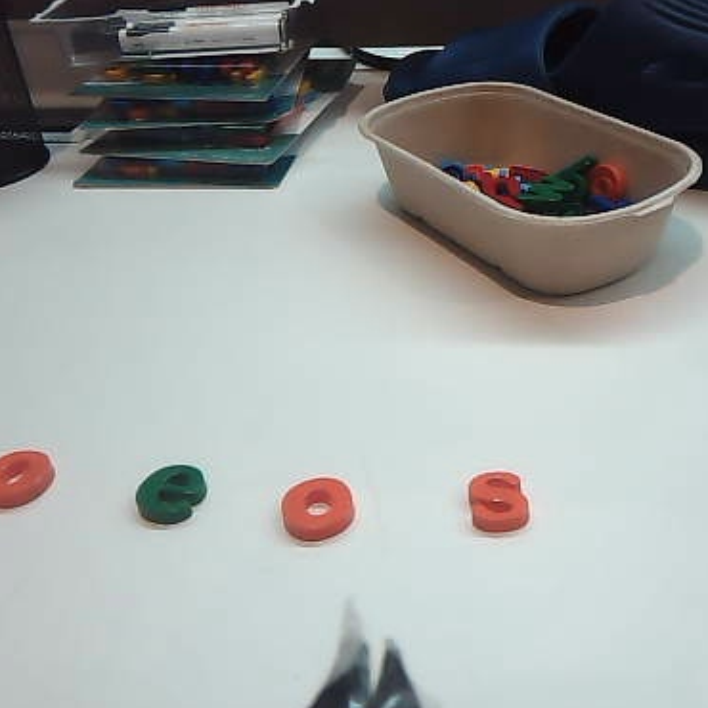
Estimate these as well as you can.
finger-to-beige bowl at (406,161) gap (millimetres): 359
